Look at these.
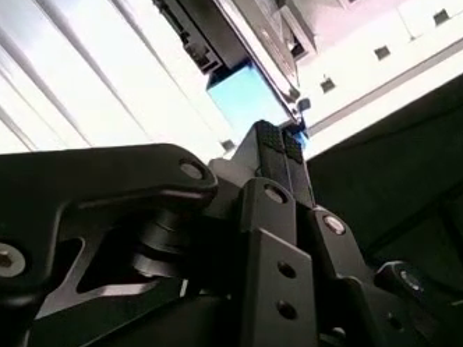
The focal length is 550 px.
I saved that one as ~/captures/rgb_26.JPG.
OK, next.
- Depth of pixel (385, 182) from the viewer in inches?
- Roughly 51.9 in
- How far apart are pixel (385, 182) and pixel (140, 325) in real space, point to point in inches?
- Roughly 51.0 in
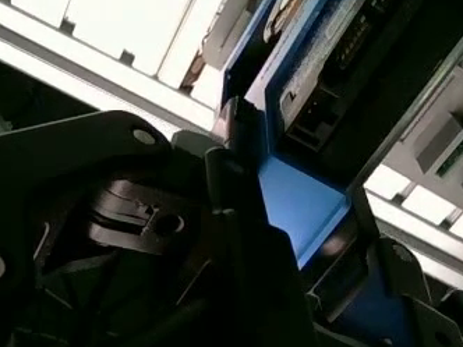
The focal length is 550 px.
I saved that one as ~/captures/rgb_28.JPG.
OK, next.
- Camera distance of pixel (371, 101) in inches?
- Roughly 5.0 in
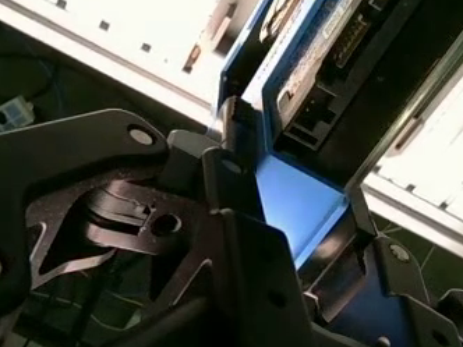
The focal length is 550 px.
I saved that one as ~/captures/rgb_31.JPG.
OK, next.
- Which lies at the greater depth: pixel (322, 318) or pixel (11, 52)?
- Pixel (11, 52)
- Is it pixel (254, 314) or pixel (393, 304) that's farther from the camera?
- Pixel (393, 304)
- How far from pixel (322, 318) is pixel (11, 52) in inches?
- Roughly 55.1 in
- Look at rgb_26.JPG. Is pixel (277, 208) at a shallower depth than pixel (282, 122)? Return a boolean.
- True
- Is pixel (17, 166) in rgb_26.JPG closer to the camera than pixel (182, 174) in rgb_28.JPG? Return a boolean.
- True
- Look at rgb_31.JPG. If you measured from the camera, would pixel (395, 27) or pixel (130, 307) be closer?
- Pixel (395, 27)
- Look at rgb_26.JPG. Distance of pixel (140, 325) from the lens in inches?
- Roughly 3.1 in
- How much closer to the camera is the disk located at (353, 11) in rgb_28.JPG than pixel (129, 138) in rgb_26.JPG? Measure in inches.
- 10.5 in
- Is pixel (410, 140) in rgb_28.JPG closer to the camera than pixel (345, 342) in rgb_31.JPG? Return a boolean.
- False
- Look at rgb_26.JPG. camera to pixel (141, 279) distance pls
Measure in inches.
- Roughly 4.3 in
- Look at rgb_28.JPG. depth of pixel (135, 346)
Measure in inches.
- Roughly 2.9 in
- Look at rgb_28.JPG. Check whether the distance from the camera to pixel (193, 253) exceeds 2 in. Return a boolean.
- True
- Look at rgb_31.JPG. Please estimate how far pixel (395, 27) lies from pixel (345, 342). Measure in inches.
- Roughly 2.8 in
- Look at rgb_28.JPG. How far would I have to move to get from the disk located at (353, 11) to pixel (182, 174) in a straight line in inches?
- Roughly 2.1 in
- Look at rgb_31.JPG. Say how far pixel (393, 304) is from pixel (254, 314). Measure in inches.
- Roughly 1.5 in
